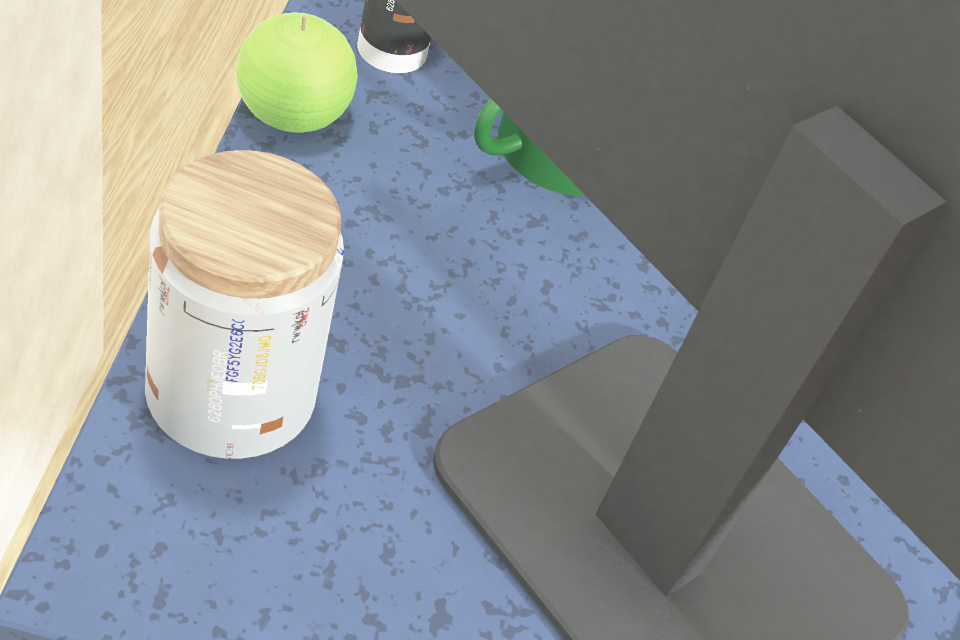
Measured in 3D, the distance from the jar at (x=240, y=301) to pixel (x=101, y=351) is 111.6 centimetres.
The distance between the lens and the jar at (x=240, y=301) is 59.5 centimetres.
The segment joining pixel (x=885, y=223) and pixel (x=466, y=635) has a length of 29.3 centimetres.
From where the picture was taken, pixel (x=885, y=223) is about 48.0 centimetres away.
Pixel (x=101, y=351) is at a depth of 165.3 centimetres.
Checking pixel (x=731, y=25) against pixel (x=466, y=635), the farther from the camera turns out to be pixel (x=466, y=635).
